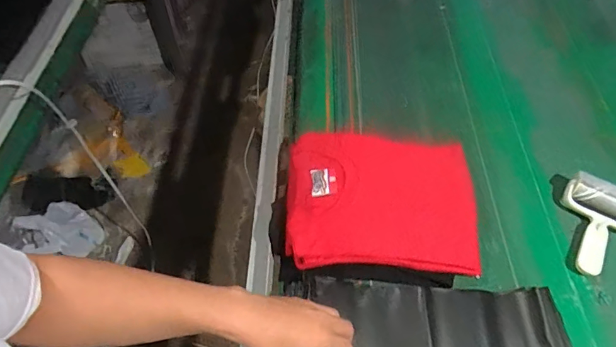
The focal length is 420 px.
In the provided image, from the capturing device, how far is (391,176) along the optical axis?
63.7 cm

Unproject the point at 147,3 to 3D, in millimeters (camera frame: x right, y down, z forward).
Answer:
(-684, -721, 1789)

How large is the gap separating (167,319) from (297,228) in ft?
0.787

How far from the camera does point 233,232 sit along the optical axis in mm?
1618

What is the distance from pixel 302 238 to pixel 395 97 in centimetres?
40.2

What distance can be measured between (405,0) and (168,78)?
4.511 ft

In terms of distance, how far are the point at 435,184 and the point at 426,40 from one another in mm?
442

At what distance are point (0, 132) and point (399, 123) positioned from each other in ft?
2.483

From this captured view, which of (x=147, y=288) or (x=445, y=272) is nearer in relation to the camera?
(x=147, y=288)

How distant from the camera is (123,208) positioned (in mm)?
1603

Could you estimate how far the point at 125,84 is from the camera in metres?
2.006

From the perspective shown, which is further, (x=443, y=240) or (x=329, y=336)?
(x=443, y=240)

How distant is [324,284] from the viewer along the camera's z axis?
0.605m

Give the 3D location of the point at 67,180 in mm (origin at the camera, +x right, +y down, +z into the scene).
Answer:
(-897, 27, 1568)

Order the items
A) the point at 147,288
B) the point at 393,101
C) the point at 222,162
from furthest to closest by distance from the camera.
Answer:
1. the point at 222,162
2. the point at 393,101
3. the point at 147,288

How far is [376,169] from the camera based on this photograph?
2.102 feet

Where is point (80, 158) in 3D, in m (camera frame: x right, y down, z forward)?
(-0.852, -0.058, 1.581)

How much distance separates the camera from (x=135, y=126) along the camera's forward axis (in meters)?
1.765

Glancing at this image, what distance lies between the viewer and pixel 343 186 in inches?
24.66

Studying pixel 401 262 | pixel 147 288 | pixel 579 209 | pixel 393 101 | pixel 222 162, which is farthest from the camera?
pixel 222 162

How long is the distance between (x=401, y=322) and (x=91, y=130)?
152.4 centimetres

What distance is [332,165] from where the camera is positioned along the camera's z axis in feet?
2.130

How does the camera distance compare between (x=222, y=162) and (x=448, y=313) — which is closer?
(x=448, y=313)
